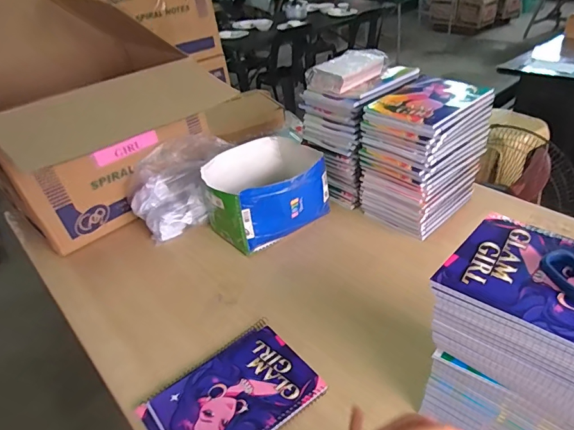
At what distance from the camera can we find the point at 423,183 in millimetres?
714

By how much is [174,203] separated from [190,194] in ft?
0.132

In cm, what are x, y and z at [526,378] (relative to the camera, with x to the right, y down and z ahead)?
(23.0, 15.7, 35.1)

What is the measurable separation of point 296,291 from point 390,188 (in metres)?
0.279

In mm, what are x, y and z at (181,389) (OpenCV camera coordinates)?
(-145, 247, 553)

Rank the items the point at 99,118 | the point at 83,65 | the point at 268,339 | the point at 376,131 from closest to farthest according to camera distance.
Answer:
the point at 268,339 → the point at 376,131 → the point at 99,118 → the point at 83,65

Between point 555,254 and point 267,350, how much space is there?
0.402m

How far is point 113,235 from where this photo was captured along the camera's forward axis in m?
0.953

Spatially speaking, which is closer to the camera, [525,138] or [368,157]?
[368,157]

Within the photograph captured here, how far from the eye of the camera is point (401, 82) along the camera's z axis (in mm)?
852

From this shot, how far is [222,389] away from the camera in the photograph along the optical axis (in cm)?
54.6

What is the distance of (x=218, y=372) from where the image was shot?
1.867 ft

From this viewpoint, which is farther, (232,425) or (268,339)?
(268,339)

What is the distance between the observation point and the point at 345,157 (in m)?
0.861

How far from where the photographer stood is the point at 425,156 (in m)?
0.686

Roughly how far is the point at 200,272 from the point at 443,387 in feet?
1.627

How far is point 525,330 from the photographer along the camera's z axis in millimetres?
328

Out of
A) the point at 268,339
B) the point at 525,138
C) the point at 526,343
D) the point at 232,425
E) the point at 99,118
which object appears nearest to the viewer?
the point at 526,343

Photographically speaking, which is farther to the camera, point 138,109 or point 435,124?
point 138,109

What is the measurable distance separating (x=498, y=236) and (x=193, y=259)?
578 millimetres

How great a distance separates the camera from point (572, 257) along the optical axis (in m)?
0.366

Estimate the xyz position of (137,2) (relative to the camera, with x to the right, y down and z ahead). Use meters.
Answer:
(-0.442, -0.635, 1.335)

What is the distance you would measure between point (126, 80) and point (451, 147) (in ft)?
2.112
